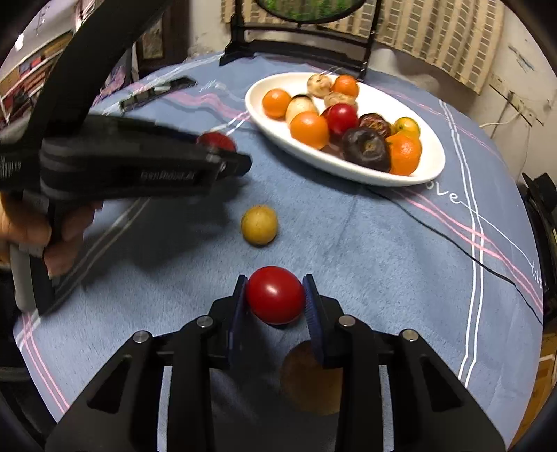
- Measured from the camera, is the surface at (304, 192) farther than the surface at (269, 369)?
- yes
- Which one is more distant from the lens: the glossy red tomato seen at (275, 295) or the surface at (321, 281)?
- the surface at (321, 281)
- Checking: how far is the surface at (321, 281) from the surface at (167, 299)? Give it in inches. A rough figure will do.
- 4in
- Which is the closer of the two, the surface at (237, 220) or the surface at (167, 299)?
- the surface at (167, 299)
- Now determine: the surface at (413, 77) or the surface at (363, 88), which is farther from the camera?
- the surface at (413, 77)
